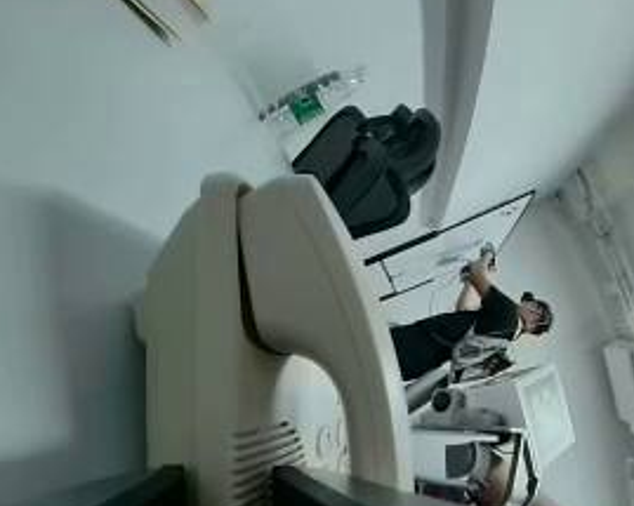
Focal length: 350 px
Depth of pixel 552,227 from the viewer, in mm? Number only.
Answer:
4132
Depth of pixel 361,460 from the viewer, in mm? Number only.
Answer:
98
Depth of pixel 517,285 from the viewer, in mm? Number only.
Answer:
4052
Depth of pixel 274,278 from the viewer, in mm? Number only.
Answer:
109
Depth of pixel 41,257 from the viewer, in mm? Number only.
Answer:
108
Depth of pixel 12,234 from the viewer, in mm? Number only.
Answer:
99
